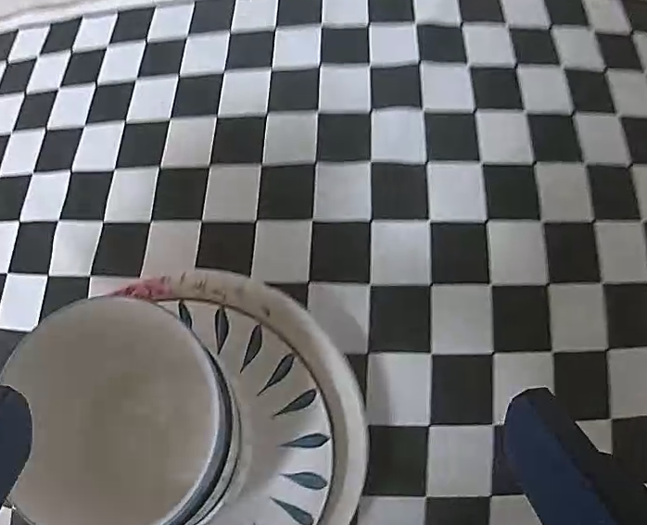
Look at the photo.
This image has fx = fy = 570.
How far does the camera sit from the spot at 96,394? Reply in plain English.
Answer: The z-distance from the camera to the spot at 96,394 is 231mm.
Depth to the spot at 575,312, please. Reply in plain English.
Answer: From the lens, the spot at 575,312 is about 343mm away.
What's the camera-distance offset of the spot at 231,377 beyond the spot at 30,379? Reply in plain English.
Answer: The spot at 231,377 is farther from the camera than the spot at 30,379 by 95mm.
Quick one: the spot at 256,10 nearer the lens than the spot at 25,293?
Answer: no
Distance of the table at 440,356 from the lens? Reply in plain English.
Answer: The table at 440,356 appears at a camera distance of 343mm.
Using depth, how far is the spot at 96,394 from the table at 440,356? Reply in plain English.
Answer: distance from the spot at 96,394 to the table at 440,356 is roughly 203mm
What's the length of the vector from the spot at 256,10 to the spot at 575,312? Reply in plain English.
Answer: distance from the spot at 256,10 to the spot at 575,312 is roughly 355mm
